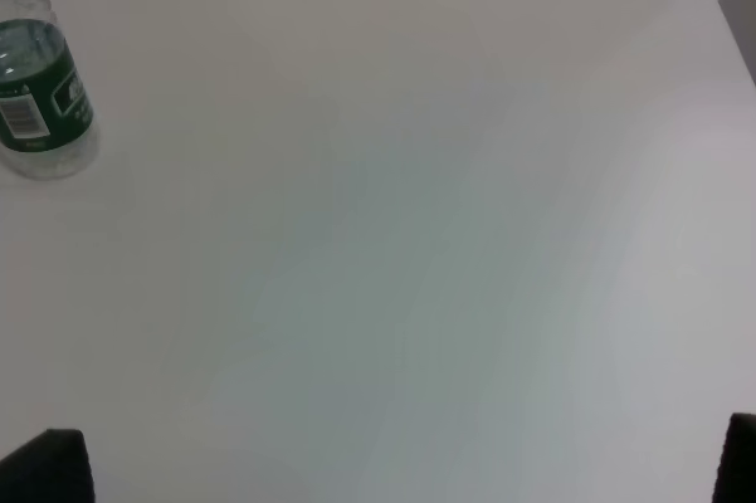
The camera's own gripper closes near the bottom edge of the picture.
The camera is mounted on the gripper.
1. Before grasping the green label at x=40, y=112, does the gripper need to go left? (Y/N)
Y.
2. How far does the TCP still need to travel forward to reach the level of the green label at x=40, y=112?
29cm.
